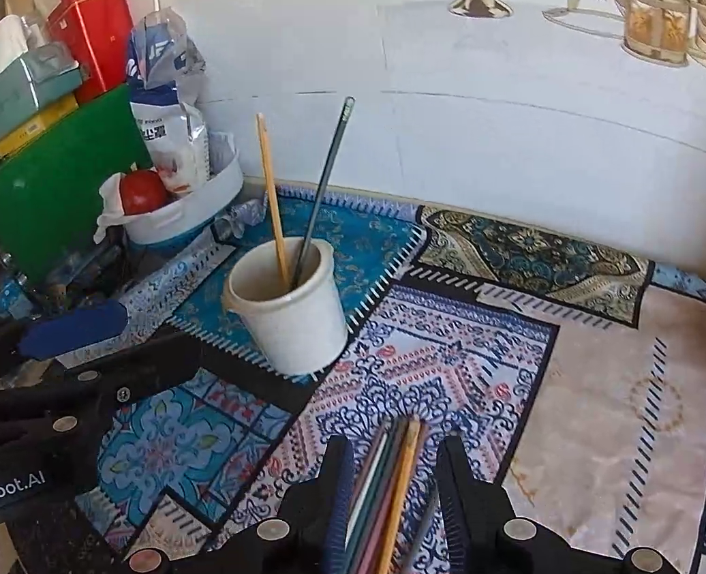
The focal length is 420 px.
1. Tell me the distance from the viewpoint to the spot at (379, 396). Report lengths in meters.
0.341 m.
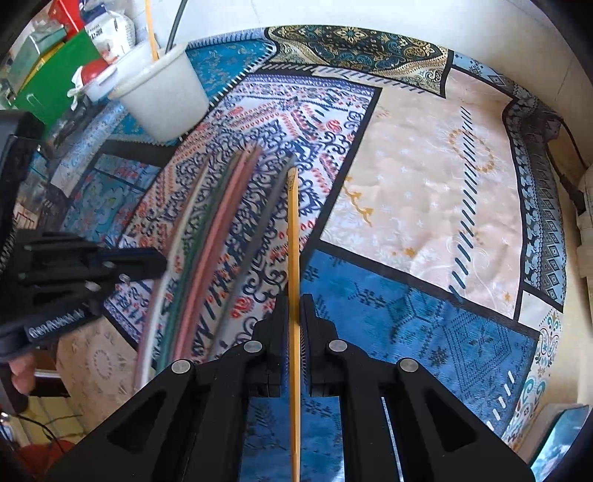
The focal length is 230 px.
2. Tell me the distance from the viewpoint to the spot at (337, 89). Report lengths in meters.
0.200 m.
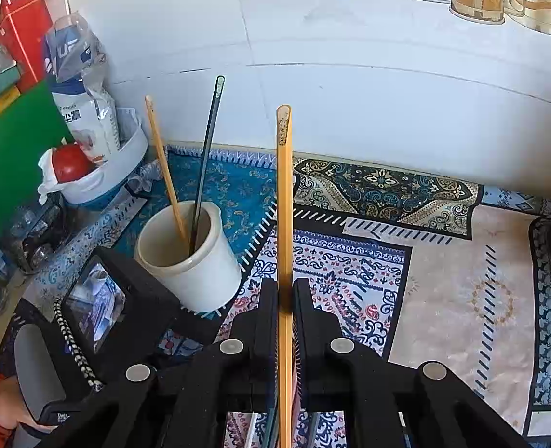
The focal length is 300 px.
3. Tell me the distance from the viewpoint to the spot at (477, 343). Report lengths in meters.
0.231 m.
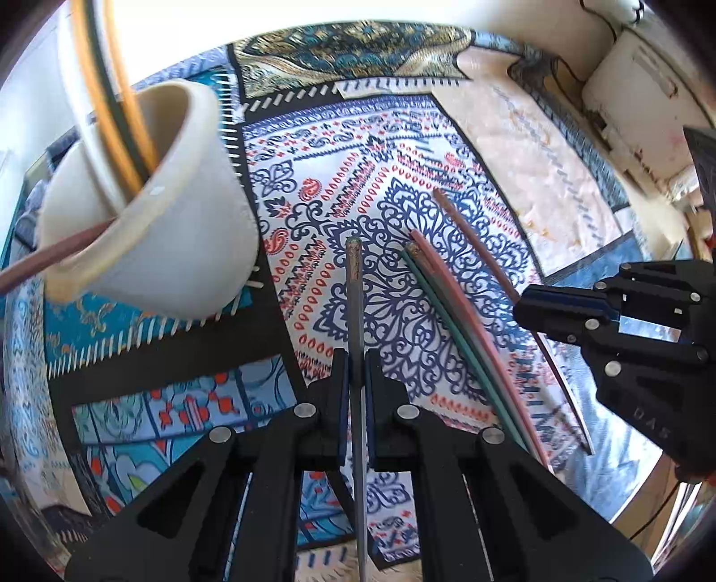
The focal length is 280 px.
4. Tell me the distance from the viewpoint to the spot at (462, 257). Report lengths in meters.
0.162 m.
